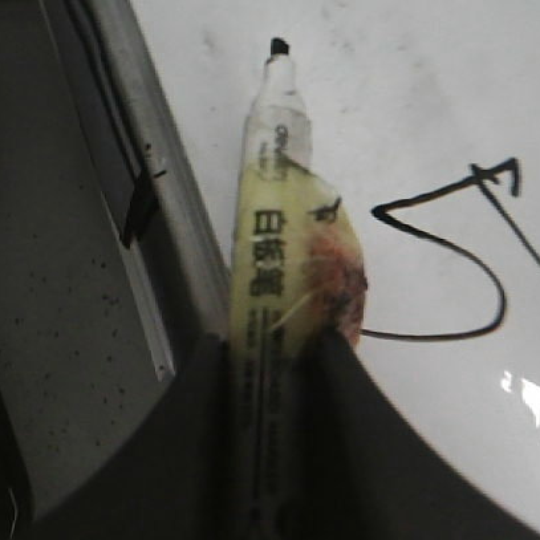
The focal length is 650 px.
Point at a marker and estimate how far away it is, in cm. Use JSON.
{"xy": [299, 275], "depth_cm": 11.9}
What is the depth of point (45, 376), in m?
1.022
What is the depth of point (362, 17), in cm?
25.7
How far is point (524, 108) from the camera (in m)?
0.230
